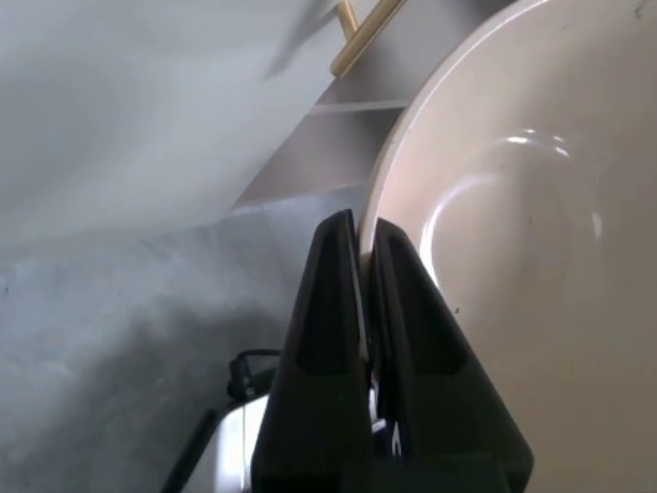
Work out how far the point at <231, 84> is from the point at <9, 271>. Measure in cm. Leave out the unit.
51.7
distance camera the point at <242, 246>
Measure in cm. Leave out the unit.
81.0
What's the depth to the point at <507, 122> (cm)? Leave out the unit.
15.3
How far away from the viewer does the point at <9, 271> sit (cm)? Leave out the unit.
64.3
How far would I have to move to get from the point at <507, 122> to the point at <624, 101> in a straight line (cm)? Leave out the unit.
3.5
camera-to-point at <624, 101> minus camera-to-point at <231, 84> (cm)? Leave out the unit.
-16.3
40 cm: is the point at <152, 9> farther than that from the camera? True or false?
false
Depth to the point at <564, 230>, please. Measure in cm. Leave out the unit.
16.8
